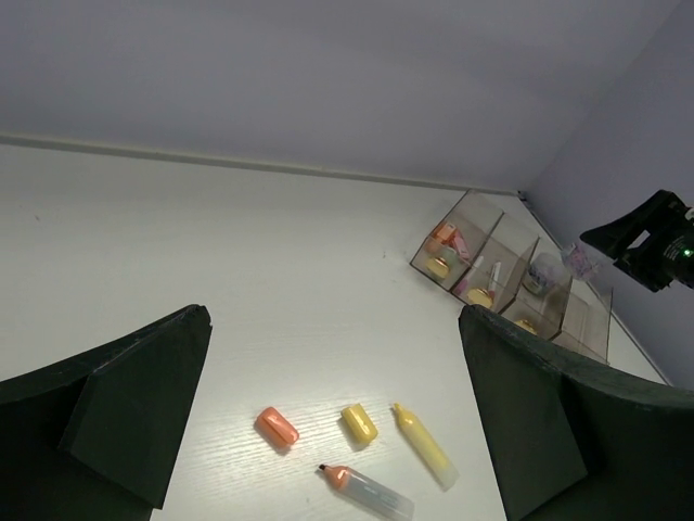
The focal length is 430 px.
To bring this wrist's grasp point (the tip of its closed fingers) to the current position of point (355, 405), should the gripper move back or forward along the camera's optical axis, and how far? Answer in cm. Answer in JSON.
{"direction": "forward", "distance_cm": 31.3}

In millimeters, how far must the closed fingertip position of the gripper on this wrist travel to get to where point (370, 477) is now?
346

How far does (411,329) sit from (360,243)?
6.49 inches

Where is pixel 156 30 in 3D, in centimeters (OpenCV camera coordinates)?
(-25.4, -30.9, 55.1)

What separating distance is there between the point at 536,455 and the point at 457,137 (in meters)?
0.83

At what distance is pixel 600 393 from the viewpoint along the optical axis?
0.229ft

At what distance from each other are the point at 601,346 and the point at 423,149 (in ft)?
1.56

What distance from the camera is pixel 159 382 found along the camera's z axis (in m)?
0.11

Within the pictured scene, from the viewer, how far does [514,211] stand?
956 mm

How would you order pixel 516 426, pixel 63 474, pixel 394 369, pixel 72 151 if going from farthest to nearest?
pixel 72 151
pixel 394 369
pixel 516 426
pixel 63 474

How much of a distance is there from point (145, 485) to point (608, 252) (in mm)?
586

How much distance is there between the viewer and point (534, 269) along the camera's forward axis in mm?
734

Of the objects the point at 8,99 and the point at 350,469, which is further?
the point at 8,99

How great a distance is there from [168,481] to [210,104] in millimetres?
633

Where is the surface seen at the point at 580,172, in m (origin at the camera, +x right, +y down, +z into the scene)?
(0.506, -0.207, 0.924)

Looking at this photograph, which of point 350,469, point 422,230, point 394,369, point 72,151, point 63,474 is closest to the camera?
point 63,474

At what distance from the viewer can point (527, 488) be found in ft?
0.32

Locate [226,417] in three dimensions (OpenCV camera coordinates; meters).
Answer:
(-0.123, 0.149, 0.419)

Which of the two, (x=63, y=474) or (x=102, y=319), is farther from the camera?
(x=102, y=319)

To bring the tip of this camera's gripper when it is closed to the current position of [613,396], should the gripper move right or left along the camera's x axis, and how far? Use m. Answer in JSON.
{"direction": "right", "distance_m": 0.047}

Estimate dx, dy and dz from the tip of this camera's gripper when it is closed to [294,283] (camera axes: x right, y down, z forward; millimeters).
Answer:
(-69, 7, 417)

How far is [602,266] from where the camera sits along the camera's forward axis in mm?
604

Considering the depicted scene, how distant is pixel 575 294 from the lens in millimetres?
800

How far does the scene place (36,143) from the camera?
0.58 m

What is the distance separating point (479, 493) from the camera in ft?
1.52

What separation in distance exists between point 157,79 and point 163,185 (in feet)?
0.49

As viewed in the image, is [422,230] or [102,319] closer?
[102,319]
